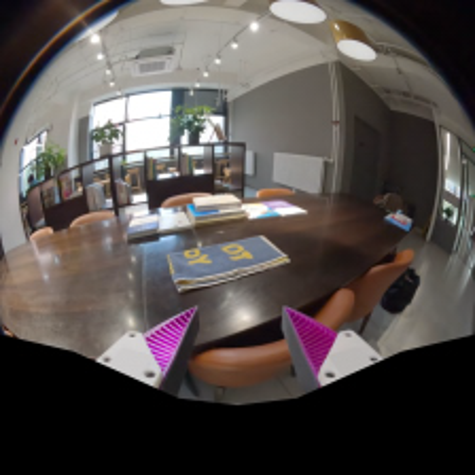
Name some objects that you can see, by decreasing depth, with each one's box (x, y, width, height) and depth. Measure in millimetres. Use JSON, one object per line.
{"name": "white radiator", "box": [244, 151, 10, 25], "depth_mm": 5181}
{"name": "white radiator", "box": [274, 153, 53, 40], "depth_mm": 3259}
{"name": "green potted plant", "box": [170, 106, 44, 38], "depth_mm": 1654}
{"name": "orange leather chair", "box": [257, 189, 38, 10], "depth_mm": 1436}
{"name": "green potted plant", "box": [91, 121, 32, 36], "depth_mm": 1404}
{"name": "orange leather chair", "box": [161, 193, 49, 15], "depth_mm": 1194}
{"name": "orange leather chair", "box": [70, 210, 45, 19], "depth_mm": 1001}
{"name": "stack of books", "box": [187, 195, 61, 32], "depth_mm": 871}
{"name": "stack of books", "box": [127, 210, 66, 32], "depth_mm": 853}
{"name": "orange leather chair", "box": [348, 250, 66, 83], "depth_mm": 576}
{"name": "stack of books", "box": [168, 235, 123, 58], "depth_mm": 562}
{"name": "orange leather chair", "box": [189, 288, 165, 100], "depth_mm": 298}

